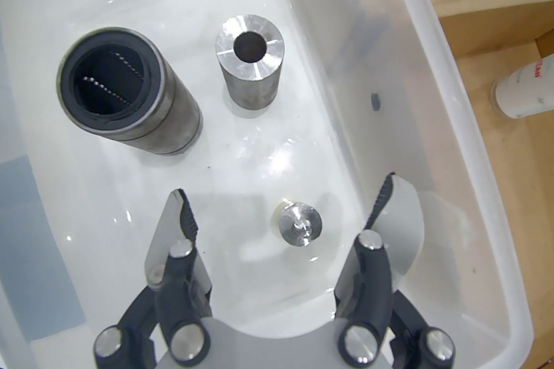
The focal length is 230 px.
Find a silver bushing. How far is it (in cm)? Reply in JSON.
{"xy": [251, 60], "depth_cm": 13.2}
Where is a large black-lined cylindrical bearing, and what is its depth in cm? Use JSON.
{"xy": [128, 89], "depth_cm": 13.0}
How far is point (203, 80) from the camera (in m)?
0.17
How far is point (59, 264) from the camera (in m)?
0.17
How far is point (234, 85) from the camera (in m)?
0.14
